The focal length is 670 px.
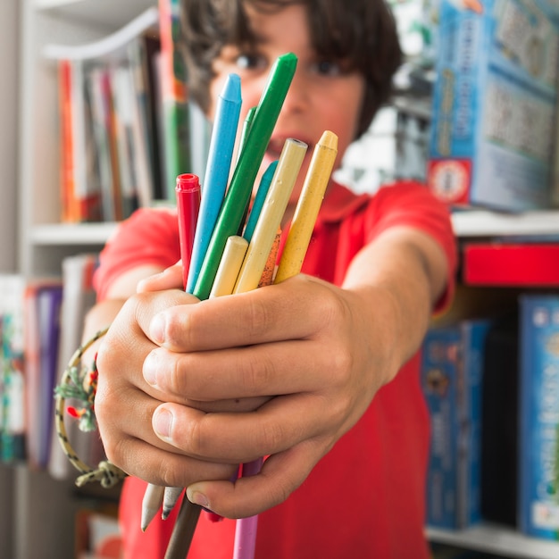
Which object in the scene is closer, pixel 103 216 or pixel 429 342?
pixel 429 342

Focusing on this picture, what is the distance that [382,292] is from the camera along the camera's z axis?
0.33 meters

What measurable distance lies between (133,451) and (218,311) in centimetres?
7

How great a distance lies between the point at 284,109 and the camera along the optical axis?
17.9 inches

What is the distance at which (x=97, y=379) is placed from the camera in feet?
0.83

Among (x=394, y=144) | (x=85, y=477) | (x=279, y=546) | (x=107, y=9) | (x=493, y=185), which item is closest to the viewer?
(x=85, y=477)

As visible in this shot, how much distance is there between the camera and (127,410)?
0.24m

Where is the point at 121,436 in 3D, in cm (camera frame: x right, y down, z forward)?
(-6, 6, 24)

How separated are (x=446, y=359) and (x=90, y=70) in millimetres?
614

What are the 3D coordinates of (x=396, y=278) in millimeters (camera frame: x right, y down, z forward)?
(66, -1, 376)

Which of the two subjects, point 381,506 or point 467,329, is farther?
point 467,329

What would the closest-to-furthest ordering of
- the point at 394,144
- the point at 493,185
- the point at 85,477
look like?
1. the point at 85,477
2. the point at 493,185
3. the point at 394,144

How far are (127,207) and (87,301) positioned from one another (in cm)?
14

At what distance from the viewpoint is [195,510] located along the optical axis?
0.24 meters

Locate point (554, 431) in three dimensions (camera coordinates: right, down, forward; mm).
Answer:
(256, 142, 626)

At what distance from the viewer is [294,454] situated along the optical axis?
0.24 metres

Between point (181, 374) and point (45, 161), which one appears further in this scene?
point (45, 161)

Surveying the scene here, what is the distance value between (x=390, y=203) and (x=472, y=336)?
0.20 m

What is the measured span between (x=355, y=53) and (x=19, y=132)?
1.94 ft

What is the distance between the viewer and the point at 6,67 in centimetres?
98

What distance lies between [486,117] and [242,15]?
23cm

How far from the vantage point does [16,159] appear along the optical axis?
0.98 m

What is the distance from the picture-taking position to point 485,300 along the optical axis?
2.54 feet
